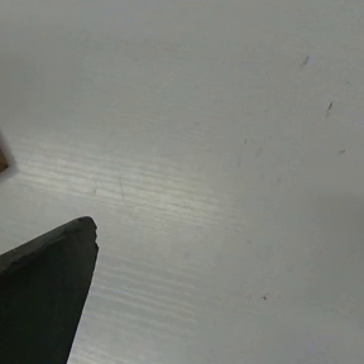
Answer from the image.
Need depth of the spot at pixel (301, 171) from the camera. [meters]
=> 0.296
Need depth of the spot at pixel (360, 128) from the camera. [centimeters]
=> 29.2
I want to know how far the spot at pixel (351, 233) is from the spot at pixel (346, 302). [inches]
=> 1.6
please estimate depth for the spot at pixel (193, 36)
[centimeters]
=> 33.7
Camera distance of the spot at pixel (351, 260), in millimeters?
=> 277
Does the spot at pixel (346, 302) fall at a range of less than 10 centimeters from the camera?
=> No
